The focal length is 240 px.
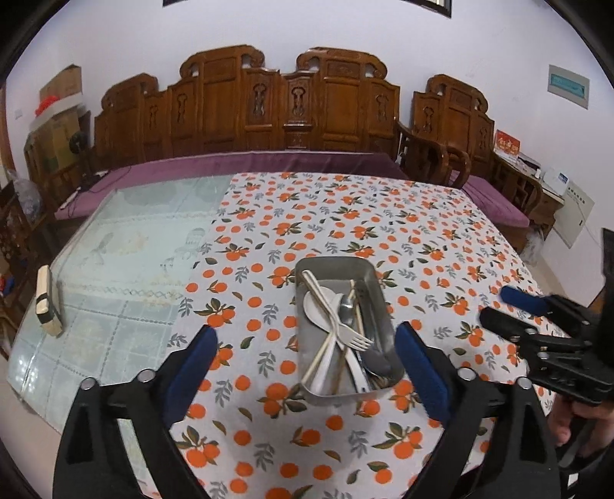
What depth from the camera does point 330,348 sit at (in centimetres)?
28.9

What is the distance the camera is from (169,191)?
631 mm

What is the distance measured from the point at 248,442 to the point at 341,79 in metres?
1.52

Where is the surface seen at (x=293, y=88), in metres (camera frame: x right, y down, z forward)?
(-0.074, -0.967, 1.067)

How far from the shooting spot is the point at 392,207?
0.60 m

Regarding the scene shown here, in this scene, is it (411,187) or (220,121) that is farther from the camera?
(220,121)

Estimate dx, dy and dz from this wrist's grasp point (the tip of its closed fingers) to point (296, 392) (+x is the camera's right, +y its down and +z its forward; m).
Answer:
(-0.012, 0.130, 0.132)

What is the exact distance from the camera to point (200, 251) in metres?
0.43

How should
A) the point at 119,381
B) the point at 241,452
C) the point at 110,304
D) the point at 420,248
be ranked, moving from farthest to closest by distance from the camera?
the point at 420,248, the point at 110,304, the point at 119,381, the point at 241,452

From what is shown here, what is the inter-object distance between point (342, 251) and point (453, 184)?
0.78 m

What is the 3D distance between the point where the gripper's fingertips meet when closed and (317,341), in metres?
0.20

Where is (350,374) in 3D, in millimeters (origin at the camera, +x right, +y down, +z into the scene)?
(58, 149, 281)

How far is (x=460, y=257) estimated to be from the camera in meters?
0.47

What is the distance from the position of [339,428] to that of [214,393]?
0.16 m

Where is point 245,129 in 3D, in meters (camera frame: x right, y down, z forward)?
(-0.348, -0.750, 1.169)

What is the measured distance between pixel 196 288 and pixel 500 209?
1.33 metres

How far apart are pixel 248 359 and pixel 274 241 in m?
0.25

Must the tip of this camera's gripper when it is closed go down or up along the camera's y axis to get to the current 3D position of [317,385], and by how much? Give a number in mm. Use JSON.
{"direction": "down", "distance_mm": 118}

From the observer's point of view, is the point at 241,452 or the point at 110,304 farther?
the point at 110,304

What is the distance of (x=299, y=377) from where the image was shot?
27.0 cm

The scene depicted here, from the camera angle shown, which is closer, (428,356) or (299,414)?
(428,356)

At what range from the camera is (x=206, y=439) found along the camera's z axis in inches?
8.05

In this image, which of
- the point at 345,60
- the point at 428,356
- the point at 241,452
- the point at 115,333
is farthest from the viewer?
the point at 345,60

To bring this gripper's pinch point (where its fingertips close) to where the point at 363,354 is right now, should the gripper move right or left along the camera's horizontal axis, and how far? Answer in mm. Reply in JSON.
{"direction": "right", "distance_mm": 73}

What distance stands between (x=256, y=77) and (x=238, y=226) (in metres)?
1.10

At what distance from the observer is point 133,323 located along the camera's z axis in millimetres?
313

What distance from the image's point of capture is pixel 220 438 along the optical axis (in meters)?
0.21
